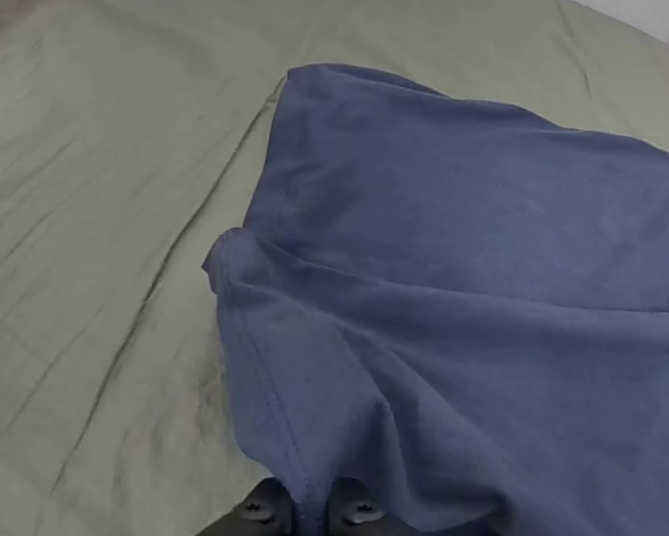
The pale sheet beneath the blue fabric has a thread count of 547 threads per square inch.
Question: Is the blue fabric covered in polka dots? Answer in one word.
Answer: No

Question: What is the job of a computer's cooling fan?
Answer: It moves air to carry heat away from the components so they don't overheat.

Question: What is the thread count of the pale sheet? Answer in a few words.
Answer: 547 threads per square inch

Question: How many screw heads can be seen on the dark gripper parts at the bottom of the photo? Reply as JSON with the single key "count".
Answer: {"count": 2}

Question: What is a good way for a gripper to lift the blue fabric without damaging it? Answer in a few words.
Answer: Pinch an edge gently, lift slowly

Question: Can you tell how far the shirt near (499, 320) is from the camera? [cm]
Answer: 19.7 cm

